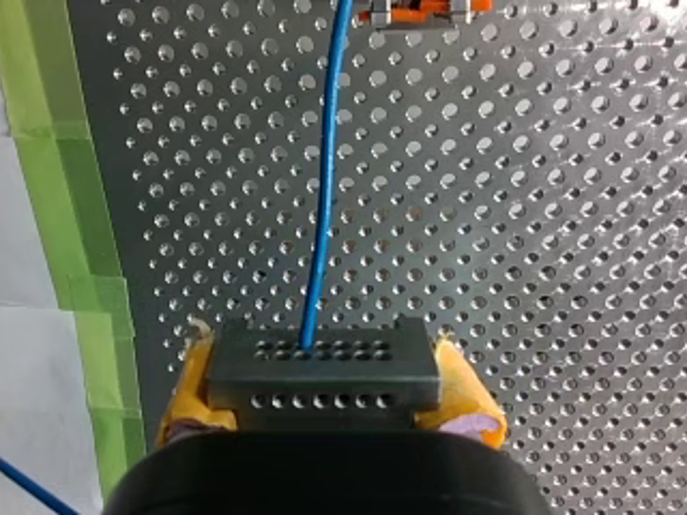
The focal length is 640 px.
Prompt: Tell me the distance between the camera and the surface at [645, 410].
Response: 43.7 cm

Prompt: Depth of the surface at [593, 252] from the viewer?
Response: 39.7 cm

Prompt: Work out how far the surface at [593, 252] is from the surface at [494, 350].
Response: 8.8 cm

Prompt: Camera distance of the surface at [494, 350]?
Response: 42.8 cm

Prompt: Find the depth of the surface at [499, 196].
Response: 39.0 cm

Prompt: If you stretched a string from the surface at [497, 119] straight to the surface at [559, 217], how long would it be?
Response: 7.1 cm

